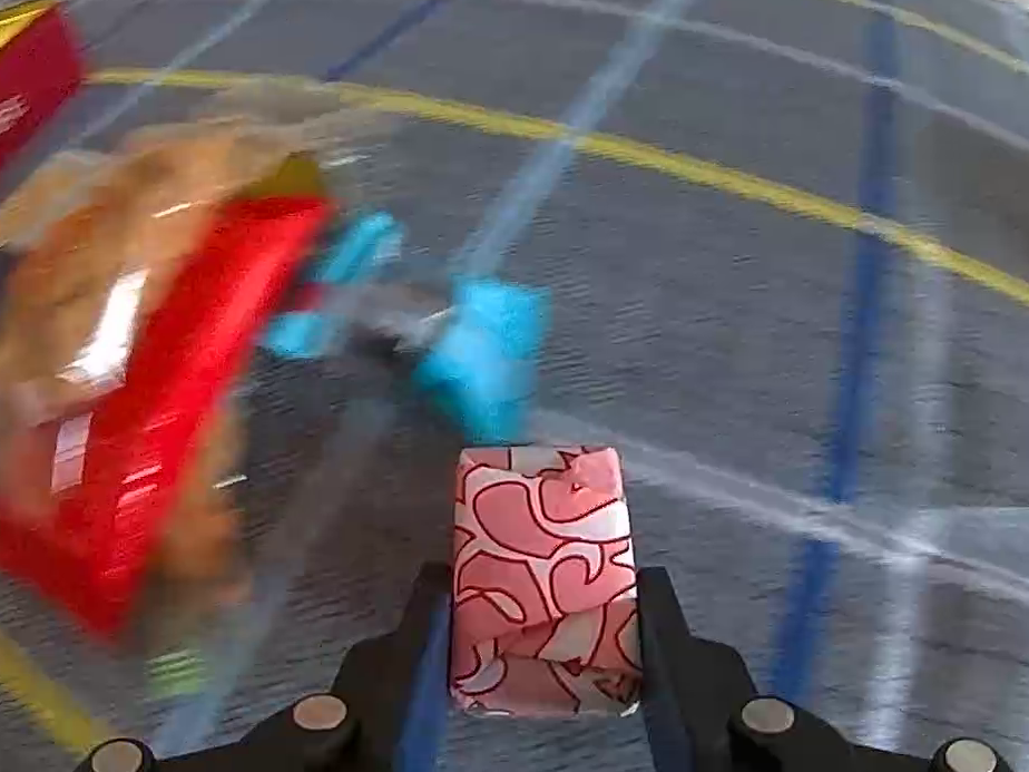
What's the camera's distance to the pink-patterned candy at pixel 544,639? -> 4.0 inches
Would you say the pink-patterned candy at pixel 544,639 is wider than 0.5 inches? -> yes
